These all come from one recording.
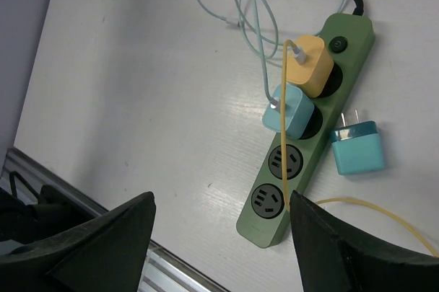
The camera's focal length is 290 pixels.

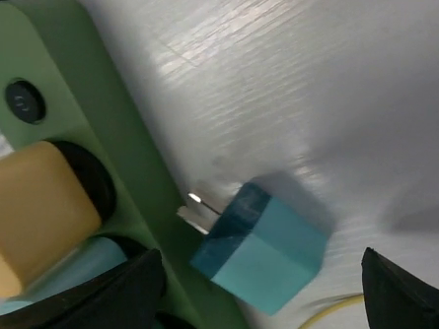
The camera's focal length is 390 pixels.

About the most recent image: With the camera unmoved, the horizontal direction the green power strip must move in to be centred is right.
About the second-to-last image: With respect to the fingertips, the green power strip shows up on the right side of the frame.
